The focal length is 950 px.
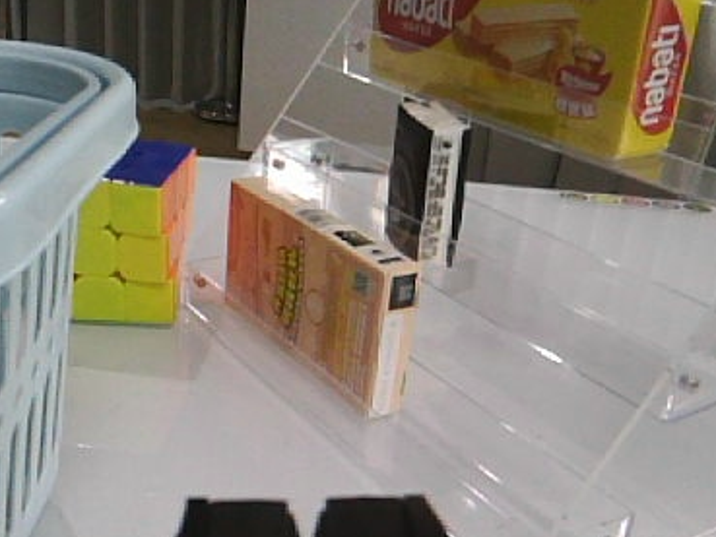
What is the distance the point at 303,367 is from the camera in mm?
540

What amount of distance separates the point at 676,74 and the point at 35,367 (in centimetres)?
31.3

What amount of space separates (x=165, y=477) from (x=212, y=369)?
10.6 centimetres

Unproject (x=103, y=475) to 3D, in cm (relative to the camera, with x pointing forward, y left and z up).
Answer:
(42.9, 11.7, -9.5)

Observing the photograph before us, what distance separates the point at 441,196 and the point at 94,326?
0.224m

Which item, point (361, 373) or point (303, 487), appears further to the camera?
point (361, 373)

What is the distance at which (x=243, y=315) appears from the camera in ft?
1.908

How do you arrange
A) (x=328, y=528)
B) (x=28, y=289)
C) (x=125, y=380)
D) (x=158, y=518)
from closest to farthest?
(x=328, y=528)
(x=28, y=289)
(x=158, y=518)
(x=125, y=380)

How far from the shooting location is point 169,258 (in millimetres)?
560

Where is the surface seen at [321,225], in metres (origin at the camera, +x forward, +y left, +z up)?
(0.508, 0.020, 0.023)

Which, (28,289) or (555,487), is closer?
(28,289)

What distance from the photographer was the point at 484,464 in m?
0.474

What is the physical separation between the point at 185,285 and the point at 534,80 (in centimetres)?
25.1

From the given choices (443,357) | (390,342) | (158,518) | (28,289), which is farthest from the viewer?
(443,357)

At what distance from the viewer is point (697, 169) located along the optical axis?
45.9cm

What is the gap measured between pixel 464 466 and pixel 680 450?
121mm

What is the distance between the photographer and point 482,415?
517mm

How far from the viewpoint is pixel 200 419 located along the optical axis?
0.482m

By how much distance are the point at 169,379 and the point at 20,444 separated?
19.1 cm

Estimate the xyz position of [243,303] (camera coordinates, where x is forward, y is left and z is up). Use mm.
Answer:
(576, 70, -21)

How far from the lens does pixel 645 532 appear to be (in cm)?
44.1

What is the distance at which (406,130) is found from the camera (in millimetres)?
496

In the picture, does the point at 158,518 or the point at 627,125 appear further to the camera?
the point at 627,125
